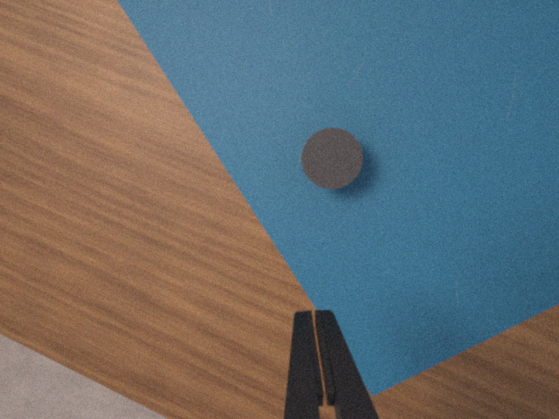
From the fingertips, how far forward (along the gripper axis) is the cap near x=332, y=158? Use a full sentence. Along the tool axis, the cap near x=332, y=158 sits beyond the tool tip by 75 mm.
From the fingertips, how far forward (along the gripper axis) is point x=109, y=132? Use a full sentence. Along the tool axis, point x=109, y=132 sits beyond the tool tip by 121 mm.
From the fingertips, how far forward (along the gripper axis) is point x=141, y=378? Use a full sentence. Along the tool axis, point x=141, y=378 sits beyond the tool tip by 67 mm.
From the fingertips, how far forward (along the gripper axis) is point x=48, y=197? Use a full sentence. Along the tool axis, point x=48, y=197 sits beyond the tool tip by 115 mm.
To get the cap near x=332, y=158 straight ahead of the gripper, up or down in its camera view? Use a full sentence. In the camera picture, the vertical way to aim at the cap near x=332, y=158 is up.
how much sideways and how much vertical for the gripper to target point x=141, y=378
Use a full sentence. In its own frame, the gripper should go toward point x=141, y=378 by 83 mm to the left and 108 mm down.
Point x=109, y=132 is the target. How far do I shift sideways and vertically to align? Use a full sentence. The in-plane displacement between the gripper axis and point x=109, y=132 amounts to 94 mm to the left and 15 mm up.
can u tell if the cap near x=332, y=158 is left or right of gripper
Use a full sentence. To line up with the cap near x=332, y=158, the gripper must shift right.
